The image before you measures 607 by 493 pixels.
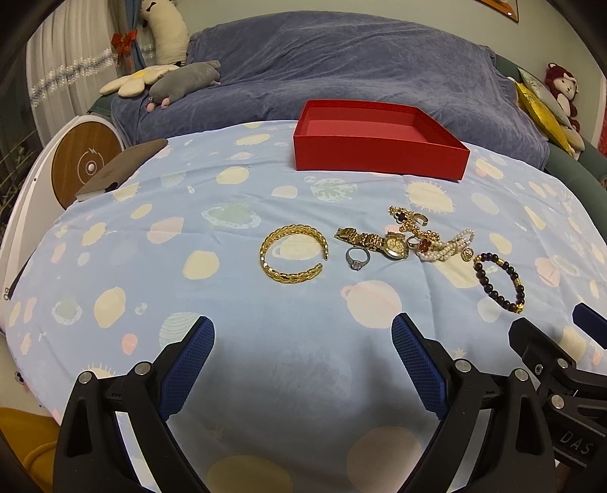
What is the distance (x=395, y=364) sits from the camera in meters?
0.131

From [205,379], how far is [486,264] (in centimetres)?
25.8

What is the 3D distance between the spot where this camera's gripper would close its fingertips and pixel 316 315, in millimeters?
30

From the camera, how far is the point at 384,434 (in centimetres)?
10.1

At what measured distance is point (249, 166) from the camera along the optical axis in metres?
0.307

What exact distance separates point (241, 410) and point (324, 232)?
6.31 inches

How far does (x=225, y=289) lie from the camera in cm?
17.6

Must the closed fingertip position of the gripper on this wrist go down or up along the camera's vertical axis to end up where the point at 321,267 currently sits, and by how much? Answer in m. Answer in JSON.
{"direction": "up", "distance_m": 0.025}

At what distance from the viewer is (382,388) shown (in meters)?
0.121

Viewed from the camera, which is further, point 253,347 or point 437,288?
point 437,288

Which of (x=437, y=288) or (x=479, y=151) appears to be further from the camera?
(x=479, y=151)

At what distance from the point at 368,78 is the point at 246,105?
0.614m

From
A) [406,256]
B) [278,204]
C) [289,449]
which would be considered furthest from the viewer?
[278,204]

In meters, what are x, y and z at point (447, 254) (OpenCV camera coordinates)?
(0.128, 0.000, 0.184)

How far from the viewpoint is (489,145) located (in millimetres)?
685

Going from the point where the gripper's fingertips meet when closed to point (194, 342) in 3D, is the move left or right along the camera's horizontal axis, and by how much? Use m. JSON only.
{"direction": "left", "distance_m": 0.049}

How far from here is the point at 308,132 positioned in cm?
39.2

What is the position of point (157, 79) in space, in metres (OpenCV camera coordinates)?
(-0.755, -0.900, 0.764)

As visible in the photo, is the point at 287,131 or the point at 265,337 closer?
the point at 265,337

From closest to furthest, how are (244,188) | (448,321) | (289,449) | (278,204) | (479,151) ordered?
(289,449)
(448,321)
(278,204)
(244,188)
(479,151)

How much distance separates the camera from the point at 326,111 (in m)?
0.426

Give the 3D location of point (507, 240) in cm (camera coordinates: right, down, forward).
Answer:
(23.8, -1.7, 20.0)

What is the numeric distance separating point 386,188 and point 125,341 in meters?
0.306

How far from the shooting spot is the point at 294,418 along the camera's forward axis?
0.112m

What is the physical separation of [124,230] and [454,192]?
432 mm

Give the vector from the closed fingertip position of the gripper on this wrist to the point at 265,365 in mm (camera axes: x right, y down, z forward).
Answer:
(-24, 35, 5)

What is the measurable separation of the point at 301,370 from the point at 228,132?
0.449 metres
